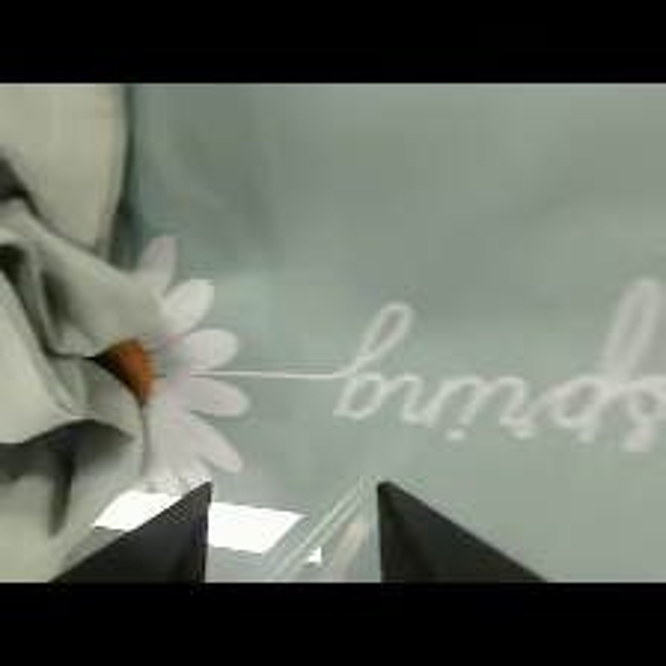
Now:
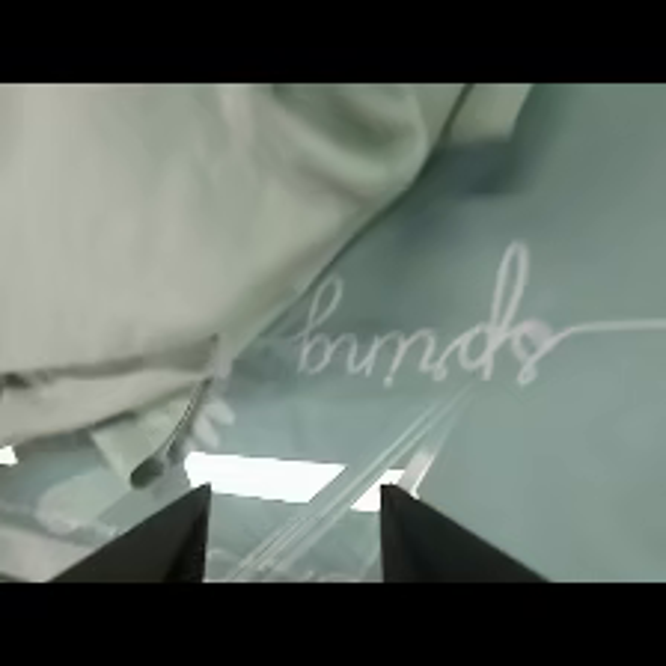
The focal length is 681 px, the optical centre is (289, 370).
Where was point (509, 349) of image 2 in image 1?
[616, 401]
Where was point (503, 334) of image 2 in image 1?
[611, 383]
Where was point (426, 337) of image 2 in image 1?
[508, 380]
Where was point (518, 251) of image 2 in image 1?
[648, 286]
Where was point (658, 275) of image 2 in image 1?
out of view
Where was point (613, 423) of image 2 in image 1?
out of view
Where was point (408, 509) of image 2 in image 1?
on the gripper
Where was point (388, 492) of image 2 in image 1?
on the gripper
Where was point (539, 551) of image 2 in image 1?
out of view
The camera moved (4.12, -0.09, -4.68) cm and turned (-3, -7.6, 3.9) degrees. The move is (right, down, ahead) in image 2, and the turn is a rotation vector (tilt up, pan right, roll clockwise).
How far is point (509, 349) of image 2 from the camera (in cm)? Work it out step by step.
Same point in image 1: (616, 401)
Lens distortion: small
With the camera's turn undone = (616, 401) rotated by (3, 7.6, -3.9) degrees = (736, 339)
Disparity in x = 736 − 509 = 227 px
Pixels from centre = 736 − 289 = 447 px
Depth = (focal length × move right − pixels from centre × move ahead) / disparity = (681 × 4.12 − 447 × (-4.68)) / 227 = (2805.72 − (-2091.96)) / 227 = 4897.68 / 227 = 21.6 cm
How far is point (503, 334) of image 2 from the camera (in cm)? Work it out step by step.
Same point in image 1: (611, 383)
Lens distortion: small
With the camera's turn undone = (611, 383) rotated by (3, 7.6, -3.9) degrees = (729, 320)
Disparity in x = 729 − 503 = 226 px
Pixels from centre = 729 − 289 = 440 px
Depth = (focal length × move right − pixels from centre × move ahead) / disparity = (681 × 4.12 − 440 × (-4.68)) / 226 = (2805.72 − (-2059.2)) / 226 = 4864.92 / 226 = 21.5 cm
